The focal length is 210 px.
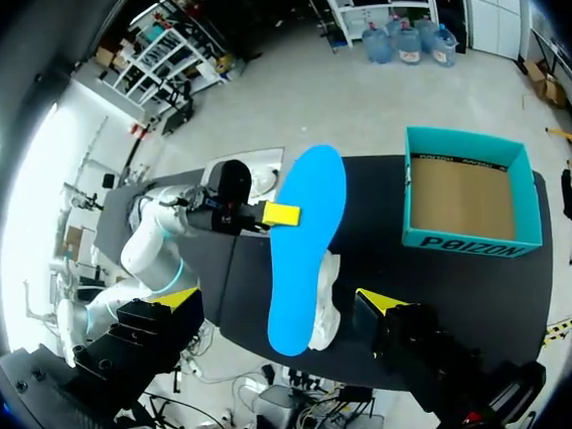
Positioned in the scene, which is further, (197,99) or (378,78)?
(197,99)

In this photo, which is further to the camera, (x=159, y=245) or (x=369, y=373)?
(x=369, y=373)

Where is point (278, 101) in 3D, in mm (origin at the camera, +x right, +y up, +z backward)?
(-79, 1293, -2192)

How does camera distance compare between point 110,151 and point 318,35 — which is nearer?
point 318,35

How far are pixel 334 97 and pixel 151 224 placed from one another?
204.1 centimetres

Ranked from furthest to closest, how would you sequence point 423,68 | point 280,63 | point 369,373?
point 280,63
point 423,68
point 369,373

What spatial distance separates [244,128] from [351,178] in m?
1.98

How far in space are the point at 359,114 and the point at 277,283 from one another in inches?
71.85

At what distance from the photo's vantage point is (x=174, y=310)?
76 millimetres

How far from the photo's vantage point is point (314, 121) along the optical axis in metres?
1.85

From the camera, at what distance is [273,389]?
40.44 inches

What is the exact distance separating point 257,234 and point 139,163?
4.38 metres

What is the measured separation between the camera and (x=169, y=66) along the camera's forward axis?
9.709ft

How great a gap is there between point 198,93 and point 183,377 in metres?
4.51

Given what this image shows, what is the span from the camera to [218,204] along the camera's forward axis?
0.27 metres

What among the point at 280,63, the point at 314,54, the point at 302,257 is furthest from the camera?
the point at 280,63

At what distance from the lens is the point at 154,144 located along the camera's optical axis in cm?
358.6

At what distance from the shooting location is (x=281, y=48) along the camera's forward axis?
105.57 inches

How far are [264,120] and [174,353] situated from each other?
2.38 m

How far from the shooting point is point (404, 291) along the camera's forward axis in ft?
1.58

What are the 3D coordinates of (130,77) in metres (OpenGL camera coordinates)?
(-3.309, 2.990, -2.928)

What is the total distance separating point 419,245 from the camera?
481 millimetres

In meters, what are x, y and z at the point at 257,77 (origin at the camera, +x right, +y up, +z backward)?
(-0.402, 1.998, -2.616)
